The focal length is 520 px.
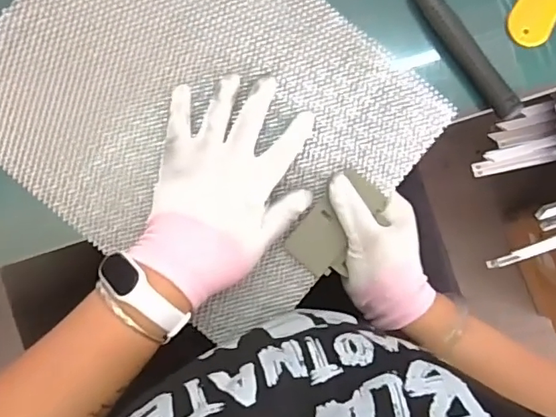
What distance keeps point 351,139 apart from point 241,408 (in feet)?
0.773

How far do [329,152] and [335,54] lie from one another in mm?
82

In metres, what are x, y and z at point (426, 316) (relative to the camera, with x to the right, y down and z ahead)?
(0.119, 0.085, 0.424)

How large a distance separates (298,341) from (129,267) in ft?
0.410

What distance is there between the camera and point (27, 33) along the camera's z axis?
41.1cm

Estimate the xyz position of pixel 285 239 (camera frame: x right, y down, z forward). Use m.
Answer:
(0.006, 0.024, 0.433)

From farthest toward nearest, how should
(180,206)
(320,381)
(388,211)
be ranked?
(388,211) > (180,206) > (320,381)

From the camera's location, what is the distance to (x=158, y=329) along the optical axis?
0.365m

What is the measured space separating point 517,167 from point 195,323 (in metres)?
0.467

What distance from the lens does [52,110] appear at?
0.419m

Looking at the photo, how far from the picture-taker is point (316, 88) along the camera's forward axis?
43.1 cm

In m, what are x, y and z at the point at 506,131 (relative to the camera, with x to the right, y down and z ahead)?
(0.280, -0.096, 0.639)

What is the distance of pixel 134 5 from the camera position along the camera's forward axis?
420mm

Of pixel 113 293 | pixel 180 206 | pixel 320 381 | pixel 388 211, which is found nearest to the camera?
pixel 320 381

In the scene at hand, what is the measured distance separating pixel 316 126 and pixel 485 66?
14.9cm

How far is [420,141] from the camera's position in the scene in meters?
0.431

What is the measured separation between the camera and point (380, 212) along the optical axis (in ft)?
1.411

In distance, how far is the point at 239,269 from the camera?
1.291ft

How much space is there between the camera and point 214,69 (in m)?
0.425

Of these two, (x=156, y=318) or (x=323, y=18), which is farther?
(x=323, y=18)

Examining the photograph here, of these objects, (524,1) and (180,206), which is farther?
(524,1)

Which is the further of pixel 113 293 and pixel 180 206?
pixel 180 206

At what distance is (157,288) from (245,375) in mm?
89
